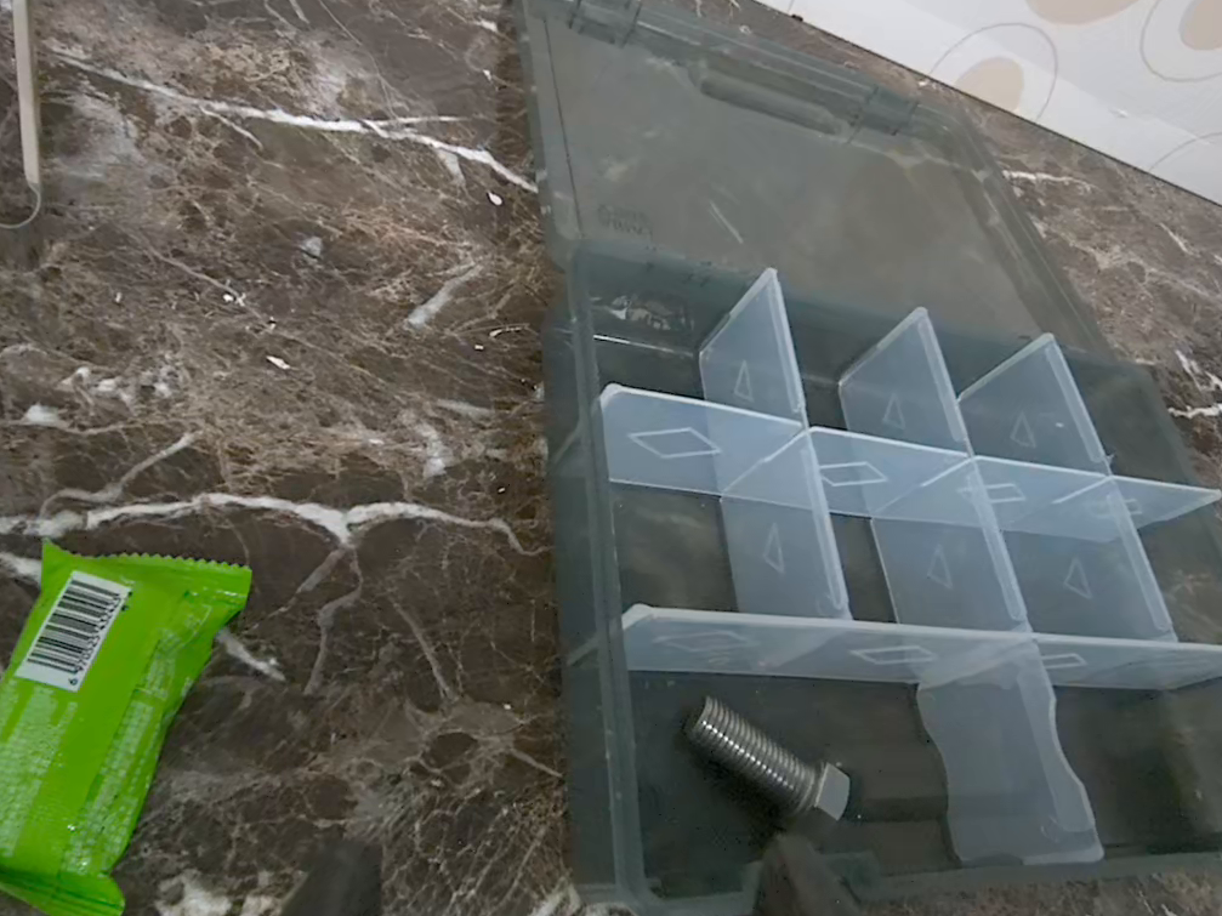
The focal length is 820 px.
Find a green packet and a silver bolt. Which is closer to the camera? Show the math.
Green packet: pixel (34, 809), depth: about 18.1 cm
Silver bolt: pixel (803, 784), depth: about 25.4 cm
Comparison: 18.1 < 25.4
Answer: green packet
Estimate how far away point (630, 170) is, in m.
0.390
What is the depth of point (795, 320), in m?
0.338
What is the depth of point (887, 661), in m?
0.280
